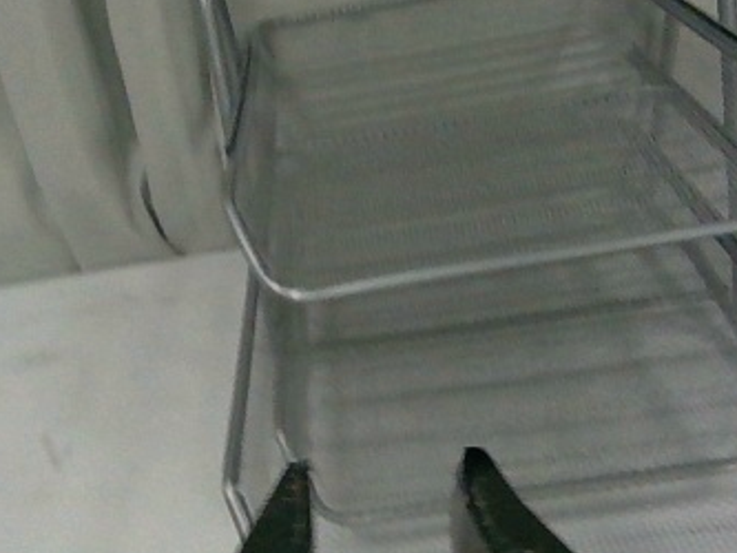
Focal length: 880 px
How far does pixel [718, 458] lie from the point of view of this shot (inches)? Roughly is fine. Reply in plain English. Pixel [718, 458] lies at roughly 17 in from the camera.
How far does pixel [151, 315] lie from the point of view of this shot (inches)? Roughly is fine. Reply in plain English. Pixel [151, 315] lies at roughly 27 in from the camera.
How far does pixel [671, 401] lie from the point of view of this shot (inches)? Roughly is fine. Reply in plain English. Pixel [671, 401] lies at roughly 20 in from the camera.
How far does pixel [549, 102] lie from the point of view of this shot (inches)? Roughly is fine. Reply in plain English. Pixel [549, 102] lies at roughly 27 in from the camera.
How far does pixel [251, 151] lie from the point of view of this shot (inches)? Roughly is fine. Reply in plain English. Pixel [251, 151] lies at roughly 19 in from the camera.
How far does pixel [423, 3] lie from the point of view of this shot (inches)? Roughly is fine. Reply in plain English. Pixel [423, 3] lies at roughly 25 in from the camera.
